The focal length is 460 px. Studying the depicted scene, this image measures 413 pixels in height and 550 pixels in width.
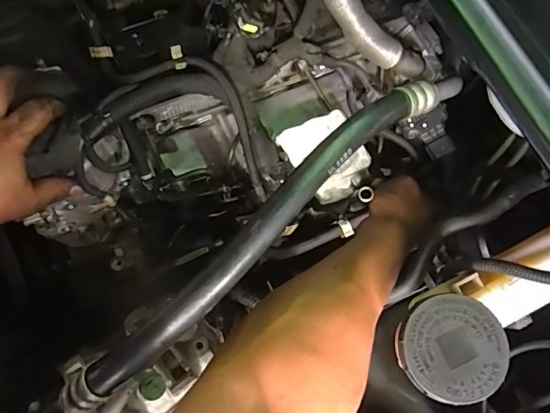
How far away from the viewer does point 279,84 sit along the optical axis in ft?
1.99

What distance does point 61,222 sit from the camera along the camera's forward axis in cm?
56.4

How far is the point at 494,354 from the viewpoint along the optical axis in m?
0.29

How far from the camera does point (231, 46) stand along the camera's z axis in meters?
0.48

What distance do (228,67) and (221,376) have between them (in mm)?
308

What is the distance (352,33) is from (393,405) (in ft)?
1.38

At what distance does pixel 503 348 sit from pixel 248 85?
33.9 cm

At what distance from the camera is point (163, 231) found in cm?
62.8

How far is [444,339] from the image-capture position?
0.29 metres

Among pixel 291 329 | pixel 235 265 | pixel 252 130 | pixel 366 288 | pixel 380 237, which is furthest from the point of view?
pixel 252 130

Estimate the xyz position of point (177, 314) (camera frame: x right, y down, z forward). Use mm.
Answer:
(-59, 65, 277)

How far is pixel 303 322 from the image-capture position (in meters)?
0.34

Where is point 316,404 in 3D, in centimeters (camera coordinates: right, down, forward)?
(2.7, 12.7, 29.6)

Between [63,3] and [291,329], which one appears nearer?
[291,329]

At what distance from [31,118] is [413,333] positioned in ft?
1.17

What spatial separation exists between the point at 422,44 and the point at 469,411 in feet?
1.51

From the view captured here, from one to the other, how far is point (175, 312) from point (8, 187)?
214 millimetres

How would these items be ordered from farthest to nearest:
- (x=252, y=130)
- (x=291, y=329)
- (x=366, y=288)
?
(x=252, y=130), (x=366, y=288), (x=291, y=329)

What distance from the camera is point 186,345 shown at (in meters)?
0.40

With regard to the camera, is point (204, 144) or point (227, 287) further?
point (204, 144)

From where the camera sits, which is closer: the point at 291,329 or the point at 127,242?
the point at 291,329

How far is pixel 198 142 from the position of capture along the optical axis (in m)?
0.57

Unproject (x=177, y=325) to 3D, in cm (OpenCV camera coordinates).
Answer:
(-5.9, 7.2, 27.9)
